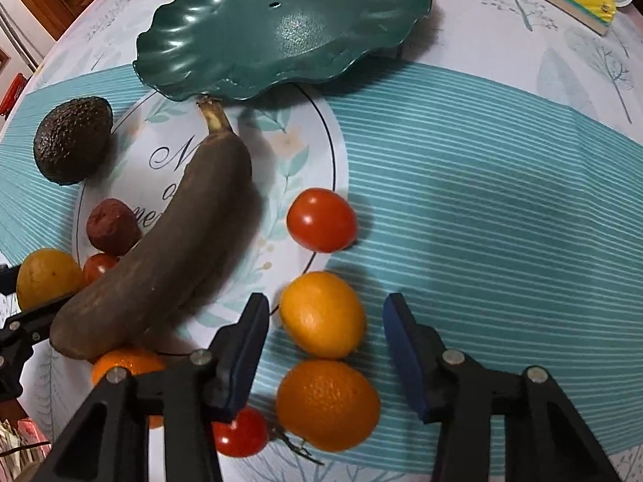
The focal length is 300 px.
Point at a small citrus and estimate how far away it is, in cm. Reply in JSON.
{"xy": [323, 314], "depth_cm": 10.3}
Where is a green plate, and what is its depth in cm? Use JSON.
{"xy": [274, 16], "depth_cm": 18.9}
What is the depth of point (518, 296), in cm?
11.8
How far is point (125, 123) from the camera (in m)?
0.186
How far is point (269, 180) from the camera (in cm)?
15.2
